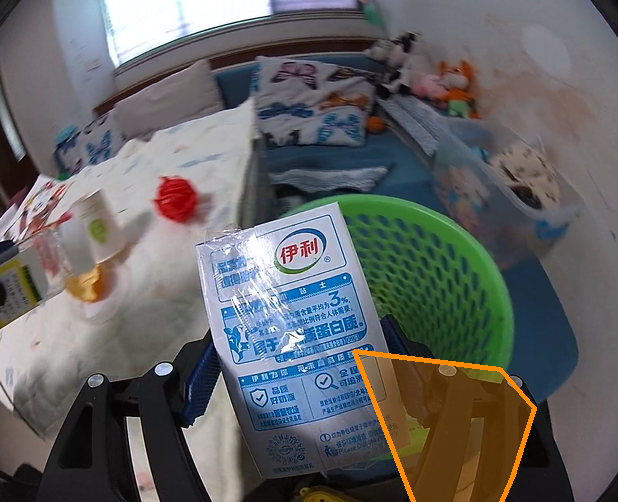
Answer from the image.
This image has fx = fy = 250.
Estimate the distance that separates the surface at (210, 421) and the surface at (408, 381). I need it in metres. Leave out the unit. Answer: 0.162
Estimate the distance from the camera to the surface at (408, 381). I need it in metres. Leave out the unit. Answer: 0.076
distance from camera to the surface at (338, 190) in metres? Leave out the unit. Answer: 0.789
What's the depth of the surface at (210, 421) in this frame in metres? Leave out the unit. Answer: 0.154
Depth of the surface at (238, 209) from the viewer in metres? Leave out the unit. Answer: 0.310
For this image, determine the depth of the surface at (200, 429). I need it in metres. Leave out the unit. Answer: 0.149
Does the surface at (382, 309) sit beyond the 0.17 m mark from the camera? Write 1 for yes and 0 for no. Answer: 1
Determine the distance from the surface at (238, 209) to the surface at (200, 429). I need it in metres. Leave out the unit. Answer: 0.251
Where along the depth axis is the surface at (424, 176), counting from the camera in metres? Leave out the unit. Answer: 0.824
